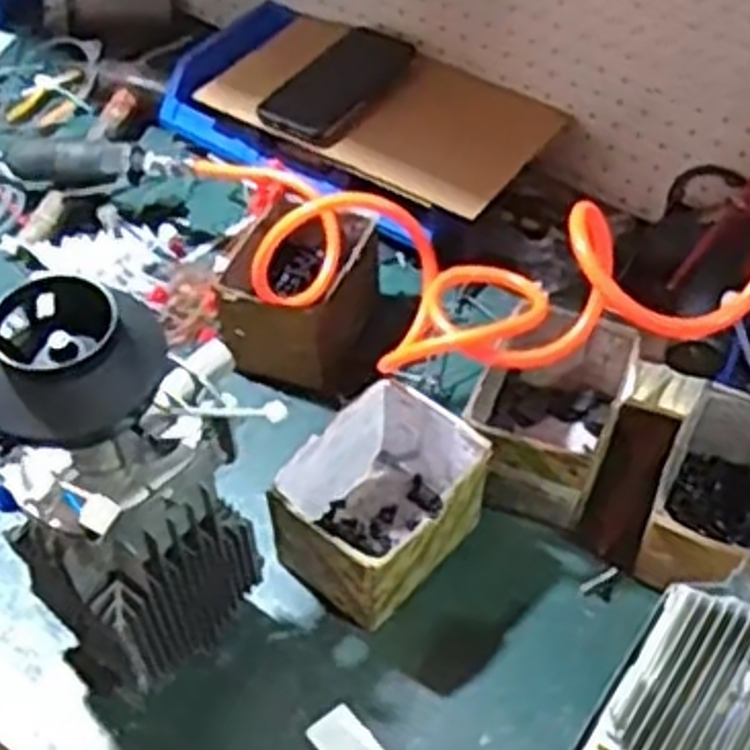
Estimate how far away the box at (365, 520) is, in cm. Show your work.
Endpoints: (460, 417), (301, 583)
True size: about 17.6 cm
Size in pixels = sqrt((460 - 301)^2 + (583 - 417)^2) = 230 px
Focal length: about 1160 px
Distance from the camera = focal length * true size / size in pixels = 1160 * 17.6 / 230 = 88.8 cm
